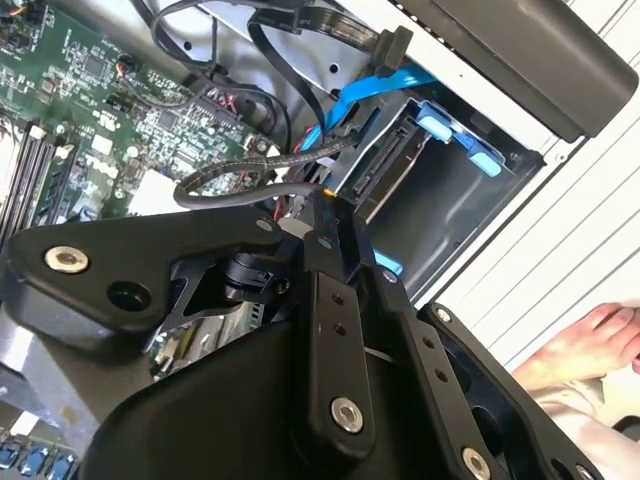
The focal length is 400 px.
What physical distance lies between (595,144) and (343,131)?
0.254 metres

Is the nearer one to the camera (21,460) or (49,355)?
(49,355)

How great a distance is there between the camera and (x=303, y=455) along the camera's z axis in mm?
62

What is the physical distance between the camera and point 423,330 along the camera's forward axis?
99 mm

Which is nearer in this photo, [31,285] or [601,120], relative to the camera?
[31,285]

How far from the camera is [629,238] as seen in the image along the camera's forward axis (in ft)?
1.281

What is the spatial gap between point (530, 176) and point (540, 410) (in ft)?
0.400

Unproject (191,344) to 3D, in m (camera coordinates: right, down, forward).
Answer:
(-0.119, 0.100, 0.371)

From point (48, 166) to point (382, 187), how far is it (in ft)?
0.848

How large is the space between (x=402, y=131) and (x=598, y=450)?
69.3cm

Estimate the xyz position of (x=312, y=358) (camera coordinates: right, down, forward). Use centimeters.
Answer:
(-0.1, 2.2, 7.3)

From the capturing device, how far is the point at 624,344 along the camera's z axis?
0.563 m

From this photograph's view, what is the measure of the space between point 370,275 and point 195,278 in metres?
0.054

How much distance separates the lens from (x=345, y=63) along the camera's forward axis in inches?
8.52

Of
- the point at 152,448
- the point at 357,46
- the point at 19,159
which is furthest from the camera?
the point at 19,159

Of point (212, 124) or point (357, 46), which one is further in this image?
point (212, 124)

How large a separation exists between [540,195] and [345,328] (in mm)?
348

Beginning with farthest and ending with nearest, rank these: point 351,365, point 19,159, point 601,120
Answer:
point 19,159
point 601,120
point 351,365

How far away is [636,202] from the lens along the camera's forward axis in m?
0.368

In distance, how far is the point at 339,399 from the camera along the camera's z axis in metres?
0.067

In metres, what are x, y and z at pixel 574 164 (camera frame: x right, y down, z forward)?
(0.227, -0.065, 0.348)

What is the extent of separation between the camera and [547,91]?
0.159 meters

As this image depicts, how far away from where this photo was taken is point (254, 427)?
0.064m
